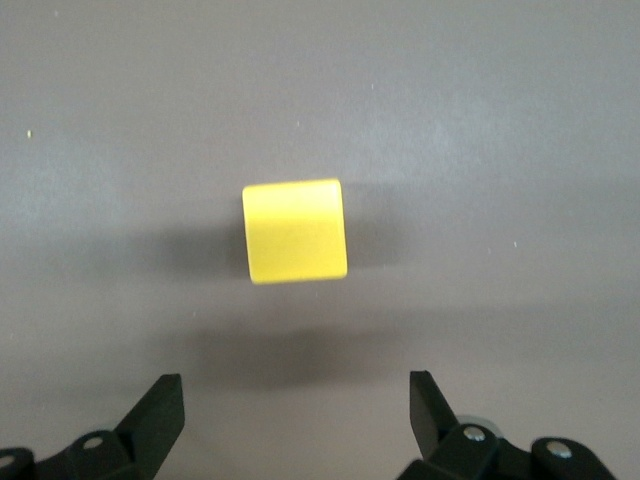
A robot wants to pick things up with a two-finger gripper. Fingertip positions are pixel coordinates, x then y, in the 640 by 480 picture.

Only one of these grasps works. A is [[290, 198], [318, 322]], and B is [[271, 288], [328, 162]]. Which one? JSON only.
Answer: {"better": "B", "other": "finger_hits_object"}

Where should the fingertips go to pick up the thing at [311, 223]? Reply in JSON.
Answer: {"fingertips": [[238, 232], [363, 223]]}

